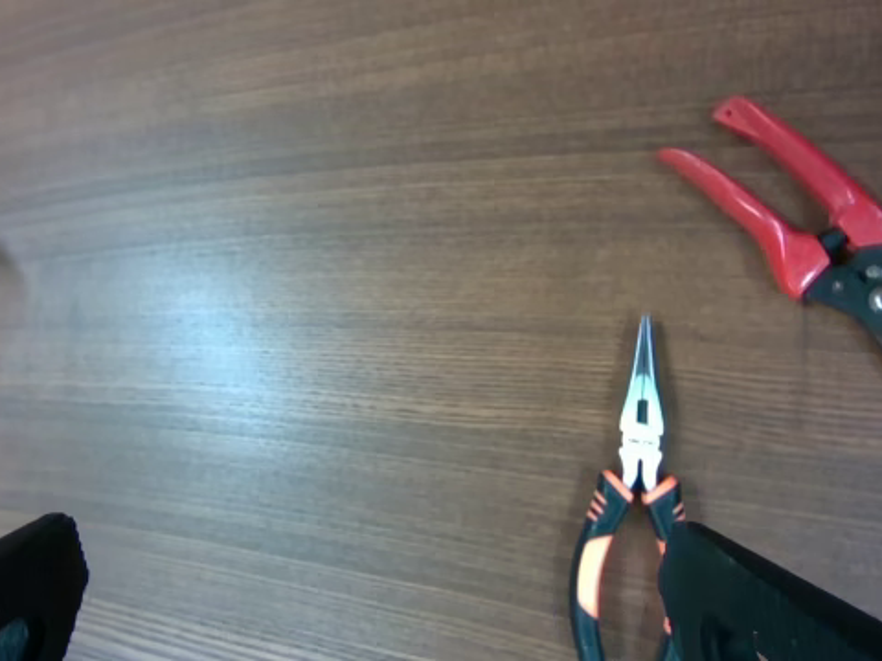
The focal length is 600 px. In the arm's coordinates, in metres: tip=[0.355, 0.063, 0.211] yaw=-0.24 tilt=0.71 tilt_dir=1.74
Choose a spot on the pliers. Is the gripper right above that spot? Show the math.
Pliers: at (640, 425)
Where the gripper would land: (512, 486)
Offset right in the picture ≈ 0.061 m
Offset up in the picture ≈ 0.029 m
Picture right, in the arm's axes = (cos(yaw), sin(yaw)) = (cos(-0.24), sin(-0.24)) = (0.971, -0.238)
Picture up, in the arm's axes = (-sin(yaw), cos(yaw)) = (0.238, 0.971)
Move = offset right * picture right + offset up * picture up = 0.061 * (0.971, -0.238) + 0.029 * (0.238, 0.971) = (0.066, 0.014) m
Goal = tip + move = (0.355, 0.063) + (0.066, 0.014) = (0.421, 0.077) m
Length of the move = sqrt(0.066^2 + 0.014^2) = 0.067 m
Lined up (within 0.02 m)? 0.067 >= 0.02, so no
